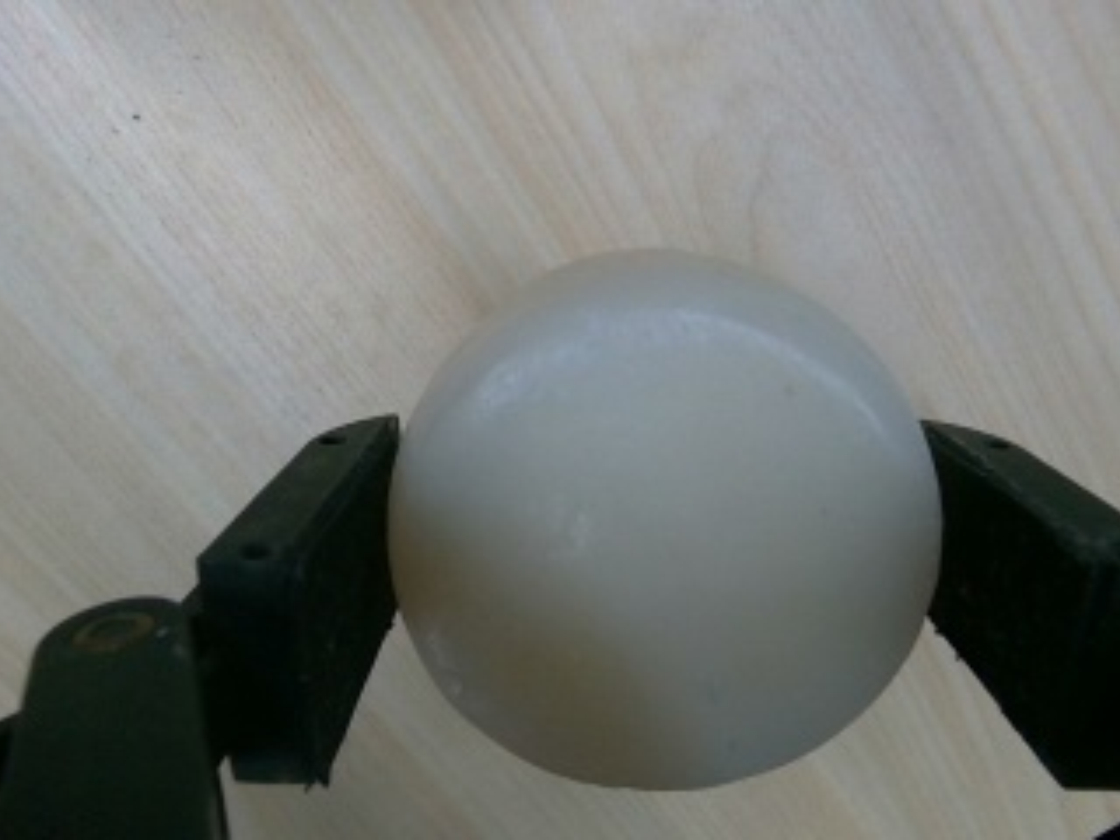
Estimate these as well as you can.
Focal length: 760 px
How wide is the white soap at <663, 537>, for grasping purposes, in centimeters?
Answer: 5.8 centimeters
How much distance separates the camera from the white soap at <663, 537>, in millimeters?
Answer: 75 millimeters
